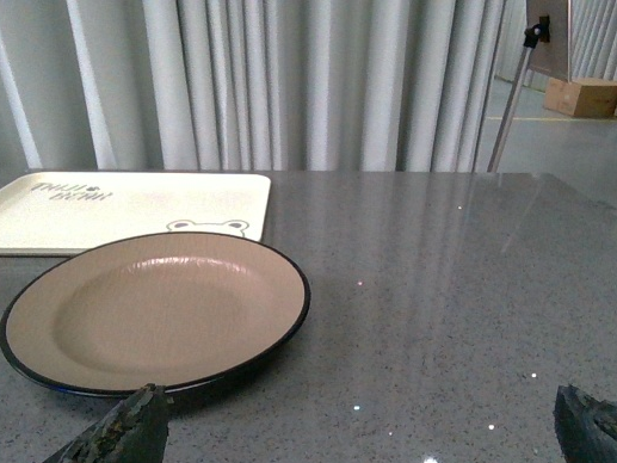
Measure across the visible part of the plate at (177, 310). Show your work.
Real size ~ 21.9 cm
Opposite edges: (0, 324), (308, 303)
Size in the image = sqrt((308 - 0)**2 + (324 - 303)**2) = 309 px
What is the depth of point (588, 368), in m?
0.371
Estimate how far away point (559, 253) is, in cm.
54.9
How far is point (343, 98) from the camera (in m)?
0.780
